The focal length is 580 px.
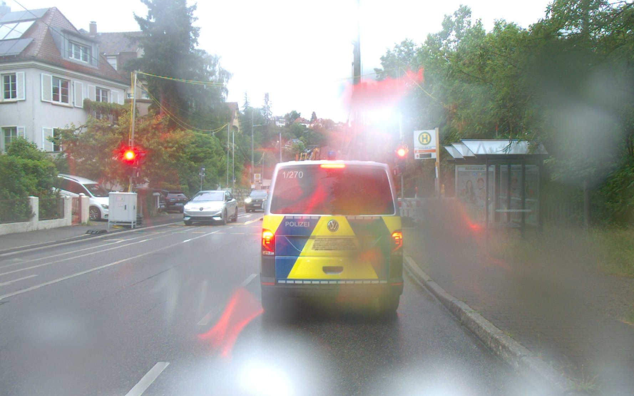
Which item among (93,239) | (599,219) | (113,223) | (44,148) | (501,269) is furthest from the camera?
(44,148)

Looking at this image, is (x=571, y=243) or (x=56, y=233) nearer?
(x=571, y=243)

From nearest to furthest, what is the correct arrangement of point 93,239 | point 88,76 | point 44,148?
point 93,239, point 44,148, point 88,76

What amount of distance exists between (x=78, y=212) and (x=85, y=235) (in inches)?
327

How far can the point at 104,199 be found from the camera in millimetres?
26627

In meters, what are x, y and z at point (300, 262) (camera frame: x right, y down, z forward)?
(-0.21, 0.74, 6.97)

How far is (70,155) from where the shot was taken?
3344 centimetres

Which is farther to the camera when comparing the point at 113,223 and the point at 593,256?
the point at 113,223

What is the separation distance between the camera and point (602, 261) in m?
11.1

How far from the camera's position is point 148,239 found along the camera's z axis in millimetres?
17872

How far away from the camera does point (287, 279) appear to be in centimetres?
700

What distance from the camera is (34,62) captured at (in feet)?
109

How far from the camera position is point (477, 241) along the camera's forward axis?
16.2m

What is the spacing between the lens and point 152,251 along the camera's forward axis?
48.7ft

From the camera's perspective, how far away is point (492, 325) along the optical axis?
6.34m

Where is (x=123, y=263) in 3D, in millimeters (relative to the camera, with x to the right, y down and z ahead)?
(-4105, 1326, 12235)

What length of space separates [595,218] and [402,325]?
15.4 m

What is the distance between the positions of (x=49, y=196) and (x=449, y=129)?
692 inches

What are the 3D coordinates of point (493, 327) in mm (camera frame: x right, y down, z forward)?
(1916, 1342, 6249)

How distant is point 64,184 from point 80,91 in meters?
16.9

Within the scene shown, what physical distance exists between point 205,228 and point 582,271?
15990 mm

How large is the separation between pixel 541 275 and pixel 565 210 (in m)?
13.9

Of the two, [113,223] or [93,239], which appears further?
[113,223]
